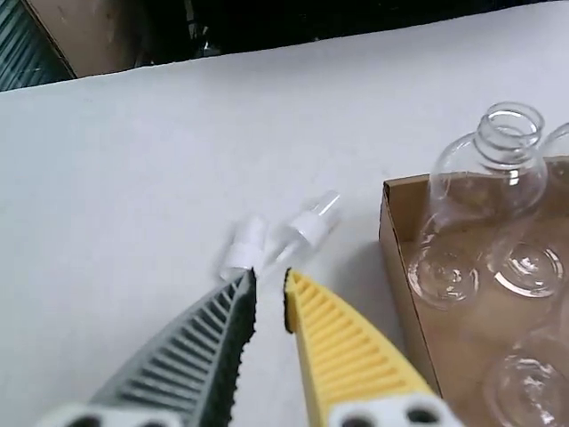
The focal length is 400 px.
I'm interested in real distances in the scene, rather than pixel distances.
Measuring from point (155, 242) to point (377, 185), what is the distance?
15.5cm

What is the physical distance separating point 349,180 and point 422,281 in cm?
9.0

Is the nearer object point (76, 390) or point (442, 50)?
point (76, 390)

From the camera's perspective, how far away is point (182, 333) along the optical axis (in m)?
0.100

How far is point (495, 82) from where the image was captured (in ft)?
1.112

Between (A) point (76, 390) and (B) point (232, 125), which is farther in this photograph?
(B) point (232, 125)

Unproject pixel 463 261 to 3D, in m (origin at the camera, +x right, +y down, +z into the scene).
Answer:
(0.102, 0.027, 0.231)

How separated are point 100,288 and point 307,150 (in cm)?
17.1

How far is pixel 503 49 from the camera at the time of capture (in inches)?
14.43

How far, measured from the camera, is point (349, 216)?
0.263 metres

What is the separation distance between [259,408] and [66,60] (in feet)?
3.209

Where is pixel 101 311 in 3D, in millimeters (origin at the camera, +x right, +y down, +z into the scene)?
(-109, 58, 238)

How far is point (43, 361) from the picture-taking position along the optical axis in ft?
0.729

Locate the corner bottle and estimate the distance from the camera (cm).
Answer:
[489, 160], 15.9 cm

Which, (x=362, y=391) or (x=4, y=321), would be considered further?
(x=4, y=321)

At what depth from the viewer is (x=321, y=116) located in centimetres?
33.2

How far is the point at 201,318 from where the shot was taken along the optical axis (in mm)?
106

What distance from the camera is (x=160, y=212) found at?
0.926 ft
